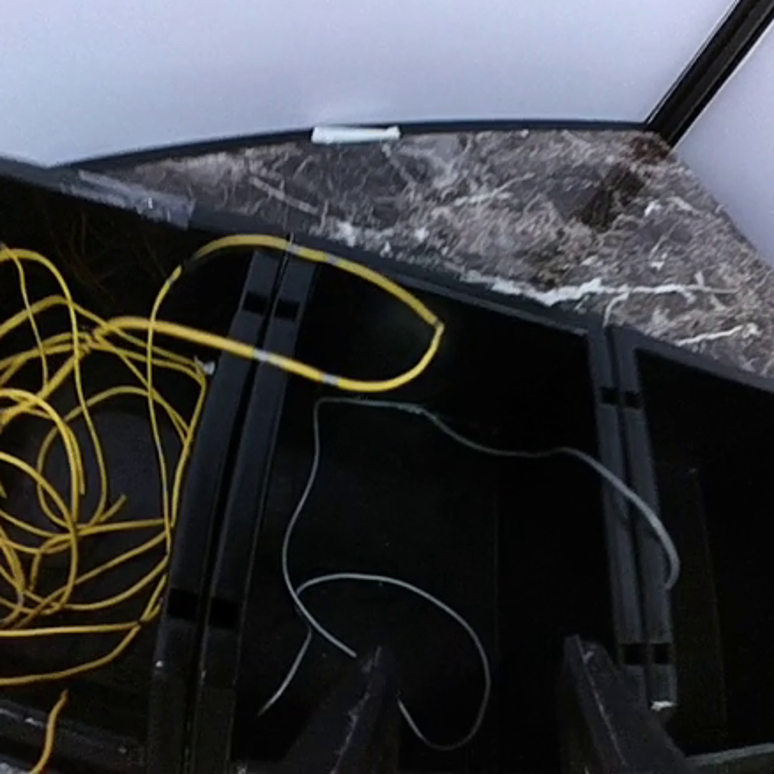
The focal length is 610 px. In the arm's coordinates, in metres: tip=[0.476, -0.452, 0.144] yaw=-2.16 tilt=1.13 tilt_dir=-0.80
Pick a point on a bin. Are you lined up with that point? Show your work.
Bin: at (617, 458)
Where the gripper would land if lowered straight down: (334, 711)
Offset right in the image ≈ 0.071 m
Offset up in the image ≈ 0.077 m
Image right, in the arm's axes = (cos(yaw), sin(yaw)) = (cos(-2.16), sin(-2.16)) = (-0.556, -0.831)
Image up, in the arm's axes = (-sin(yaw), cos(yaw)) = (0.831, -0.556)
Move = offset right * image right + offset up * image up = 0.071 * (-0.556, -0.831) + 0.077 * (0.831, -0.556) = (0.025, -0.102) m
New position = tip + move = (0.476, -0.452) + (0.025, -0.102) = (0.501, -0.554) m
Distance to move = sqrt(0.025^2 + (-0.102)^2) = 0.105 m
Lined up (within 0.02 m)? 0.105 >= 0.02, so no
